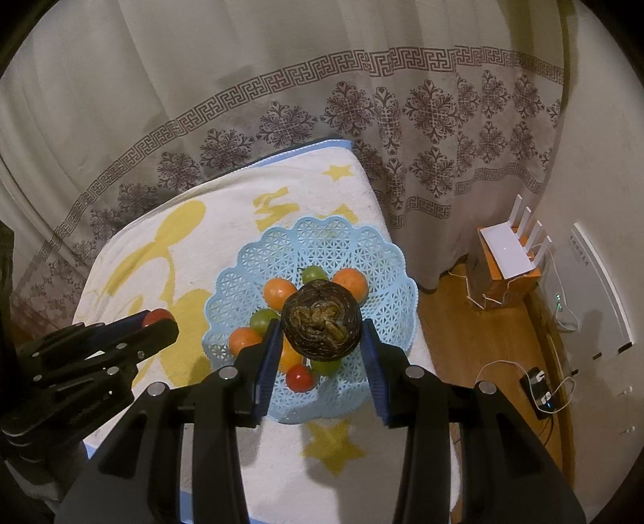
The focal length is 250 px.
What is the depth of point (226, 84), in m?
0.390
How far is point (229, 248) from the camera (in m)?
0.373
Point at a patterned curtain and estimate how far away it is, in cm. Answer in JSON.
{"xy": [362, 121], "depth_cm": 50.2}
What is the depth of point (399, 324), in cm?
20.7
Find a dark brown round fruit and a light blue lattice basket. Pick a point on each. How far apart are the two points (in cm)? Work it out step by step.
Dark brown round fruit: at (321, 325), depth ~ 10.6 cm
Light blue lattice basket: at (386, 282), depth ~ 24.0 cm
Offset in the image plane ~ 6.7 cm
Depth offset = 24.0 - 10.6 = 13.4 cm
Straight-line distance = sqrt(offset in the image plane**2 + depth offset**2) = sqrt(6.7**2 + 13.4**2) = 15.0 cm
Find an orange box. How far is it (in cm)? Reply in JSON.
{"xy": [502, 293], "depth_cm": 71.1}
